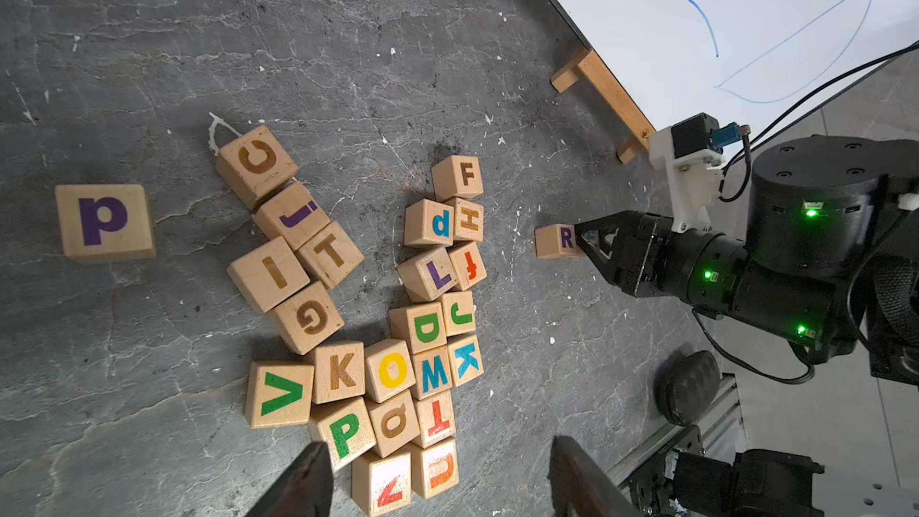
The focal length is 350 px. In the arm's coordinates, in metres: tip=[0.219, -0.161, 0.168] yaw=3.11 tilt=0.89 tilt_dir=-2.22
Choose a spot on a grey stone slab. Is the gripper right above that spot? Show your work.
Grey stone slab: at (109, 464)
Going straight down, the gripper lands at: (308, 403)
Gap right in the picture ~ -0.084 m
Gap up in the picture ~ -0.023 m
Picture right, in the arm's axes = (cos(yaw), sin(yaw)) = (cos(3.11), sin(3.11)) = (-1.000, 0.032)
Picture up, in the arm's axes = (-sin(yaw), cos(yaw)) = (-0.032, -1.000)
Move = gap right * picture right + gap up * picture up = -0.084 * (-1.000, 0.032) + (-0.023) * (-0.032, -1.000) = (0.085, 0.020) m
New position = tip + move = (0.219, -0.161) + (0.085, 0.020) = (0.304, -0.141) m
Length of the move = sqrt(0.085**2 + 0.020**2) = 0.087 m
Lined up (within 0.02 m)? 0.087 >= 0.02, so no
